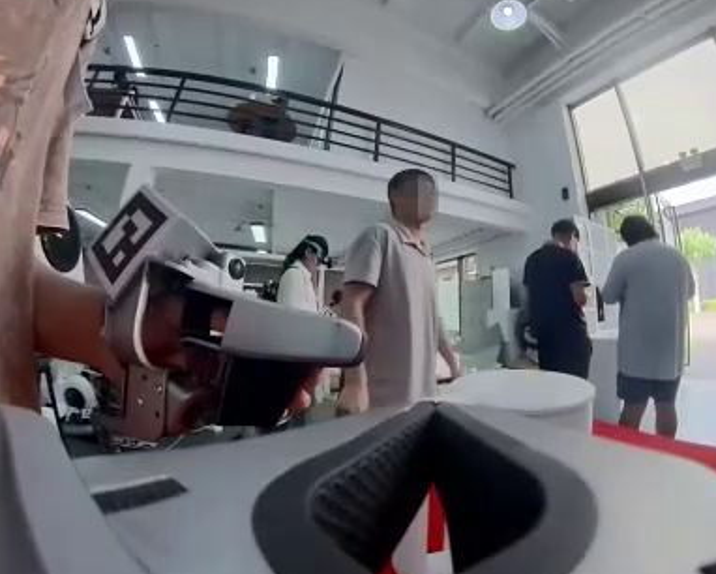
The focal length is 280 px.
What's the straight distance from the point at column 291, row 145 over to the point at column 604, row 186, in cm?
About 361.5 cm apart.
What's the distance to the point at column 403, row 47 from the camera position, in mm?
It's roughly 3014 mm from the lens.
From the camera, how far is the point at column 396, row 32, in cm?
The depth is 295.1 cm.
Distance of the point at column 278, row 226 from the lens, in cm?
Approximately 395.4 cm.
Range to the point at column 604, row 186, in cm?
About 241.1 cm from the camera.
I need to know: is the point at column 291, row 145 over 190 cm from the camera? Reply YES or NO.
YES.
